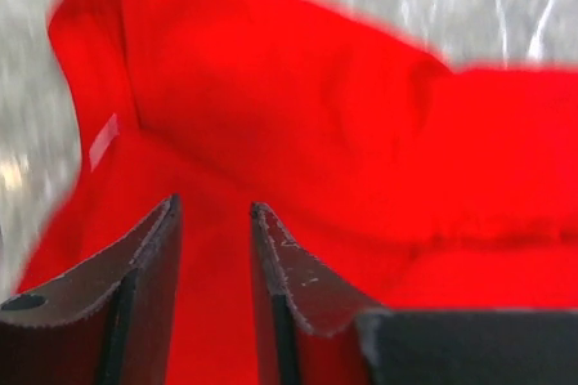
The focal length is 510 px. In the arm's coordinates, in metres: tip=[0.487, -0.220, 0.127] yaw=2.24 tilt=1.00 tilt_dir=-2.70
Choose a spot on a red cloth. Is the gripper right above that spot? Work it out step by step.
Red cloth: at (478, 187)
Spot straight below the gripper: (151, 203)
Gap right in the image: about 0.190 m
Gap up in the image: about 0.011 m
Image right, in the arm's axes = (cos(yaw), sin(yaw)) = (cos(2.24), sin(2.24)) = (-0.620, 0.784)
Image up, in the arm's axes = (-sin(yaw), cos(yaw)) = (-0.784, -0.620)
Move = gap right * image right + gap up * image up = 0.190 * (-0.620, 0.784) + 0.011 * (-0.784, -0.620) = (-0.126, 0.142) m
Target = tip + move = (0.487, -0.220) + (-0.126, 0.142) = (0.361, -0.078) m
Length of the move = sqrt((-0.126)^2 + 0.142^2) = 0.190 m
Lined up (within 0.02 m)? 0.190 >= 0.02, so no
